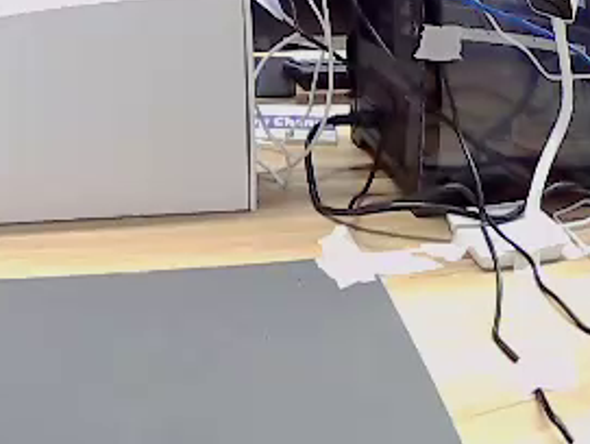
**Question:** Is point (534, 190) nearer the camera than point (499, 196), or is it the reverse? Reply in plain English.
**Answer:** Of point (534, 190) and point (499, 196), the one in front from the camera's view is point (534, 190).

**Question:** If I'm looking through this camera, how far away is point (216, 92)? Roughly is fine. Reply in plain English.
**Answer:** Point (216, 92) appears at a camera distance of 49 centimeters.

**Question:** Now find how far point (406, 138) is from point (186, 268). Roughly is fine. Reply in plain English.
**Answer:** The distance separating point (186, 268) and point (406, 138) is roughly 23 centimeters.

